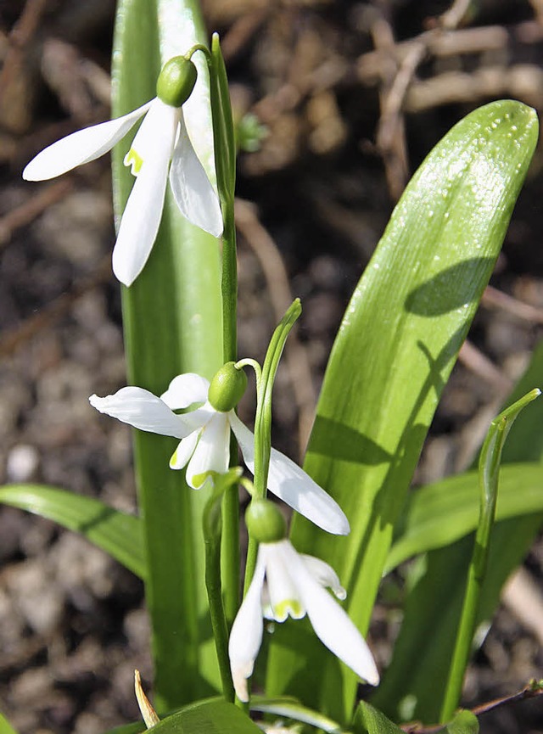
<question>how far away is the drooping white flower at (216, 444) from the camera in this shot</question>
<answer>182 millimetres</answer>
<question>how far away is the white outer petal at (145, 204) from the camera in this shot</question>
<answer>169 millimetres</answer>
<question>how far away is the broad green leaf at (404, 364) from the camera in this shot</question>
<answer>213 millimetres</answer>
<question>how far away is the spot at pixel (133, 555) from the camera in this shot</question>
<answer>249 millimetres</answer>
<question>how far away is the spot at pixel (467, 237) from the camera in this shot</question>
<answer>209 millimetres</answer>
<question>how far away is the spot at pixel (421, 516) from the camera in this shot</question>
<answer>252 millimetres</answer>
